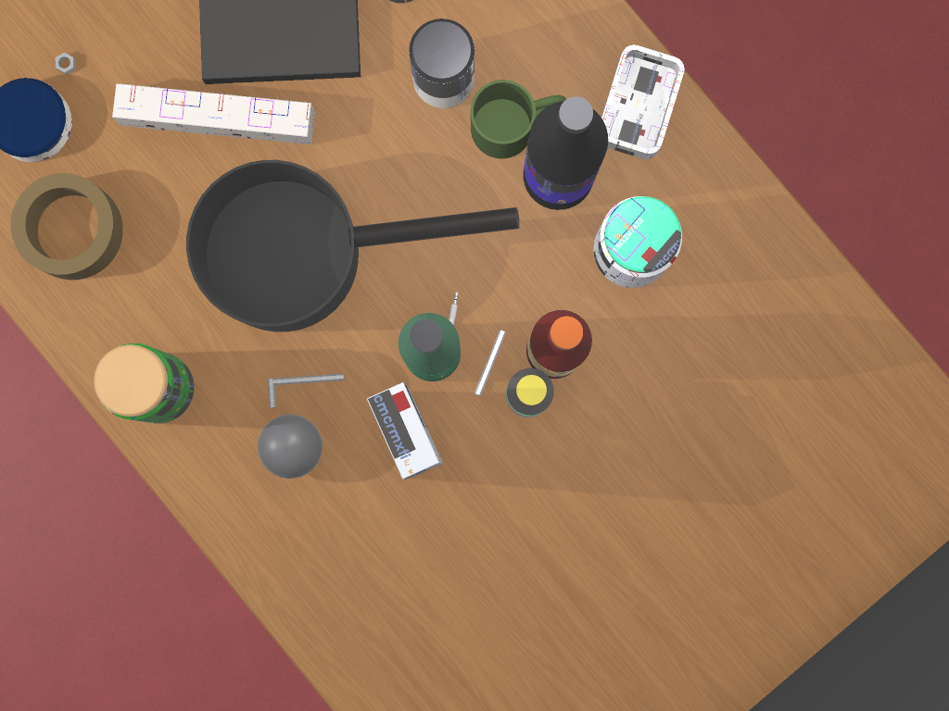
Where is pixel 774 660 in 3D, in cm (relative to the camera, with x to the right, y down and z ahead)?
(31.4, 32.0, 169.7)

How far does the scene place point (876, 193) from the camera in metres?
2.536

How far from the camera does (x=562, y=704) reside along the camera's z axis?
5.558 ft

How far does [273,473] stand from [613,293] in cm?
40.5

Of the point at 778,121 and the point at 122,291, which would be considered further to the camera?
the point at 778,121

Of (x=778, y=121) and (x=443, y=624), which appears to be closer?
(x=443, y=624)

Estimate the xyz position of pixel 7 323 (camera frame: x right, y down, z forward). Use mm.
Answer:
(-727, -50, 2521)

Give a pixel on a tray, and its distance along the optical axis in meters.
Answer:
(641,101), 1.736 meters

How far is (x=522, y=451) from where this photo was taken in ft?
5.619

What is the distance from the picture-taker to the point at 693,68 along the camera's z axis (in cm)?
255.0

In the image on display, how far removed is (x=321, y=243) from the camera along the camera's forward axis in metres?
1.724

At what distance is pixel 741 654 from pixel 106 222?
2.633ft

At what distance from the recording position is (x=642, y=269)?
1605 millimetres

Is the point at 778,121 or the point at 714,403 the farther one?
the point at 778,121

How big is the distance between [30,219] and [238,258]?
220 mm

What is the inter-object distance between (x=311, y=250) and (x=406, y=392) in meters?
0.265

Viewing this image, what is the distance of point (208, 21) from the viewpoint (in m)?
1.721

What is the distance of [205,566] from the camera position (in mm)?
2495

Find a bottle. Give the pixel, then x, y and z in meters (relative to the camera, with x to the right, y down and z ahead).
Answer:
(559, 343), at (0.078, -0.011, 1.489)
